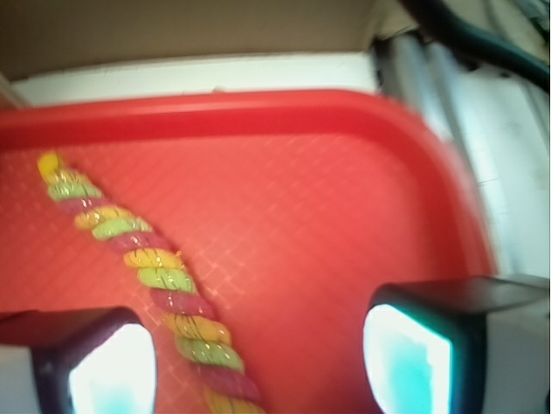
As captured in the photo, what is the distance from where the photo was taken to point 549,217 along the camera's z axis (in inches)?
5.82

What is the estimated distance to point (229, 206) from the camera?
0.138m
